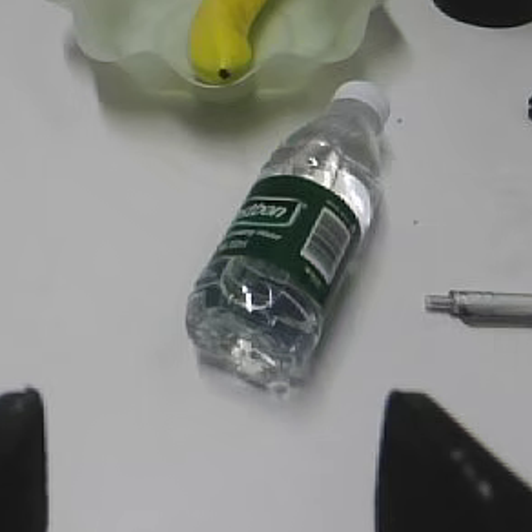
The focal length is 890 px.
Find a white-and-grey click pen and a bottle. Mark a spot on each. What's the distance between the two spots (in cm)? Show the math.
White-and-grey click pen: at (476, 306), depth ≈ 41.7 cm
Bottle: at (257, 301), depth ≈ 37.4 cm
Difference in the image plane ≈ 10.5 cm
Depth difference = 41.7 − 37.4 = 4.3 cm
Distance = √(difference in the image plane² + depth difference²) = √(10.5² + 4.3²) = 11.3 cm
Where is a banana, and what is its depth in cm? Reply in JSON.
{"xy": [226, 15], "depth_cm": 51.1}
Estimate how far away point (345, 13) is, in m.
0.550
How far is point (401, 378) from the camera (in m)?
0.400
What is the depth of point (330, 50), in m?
0.523
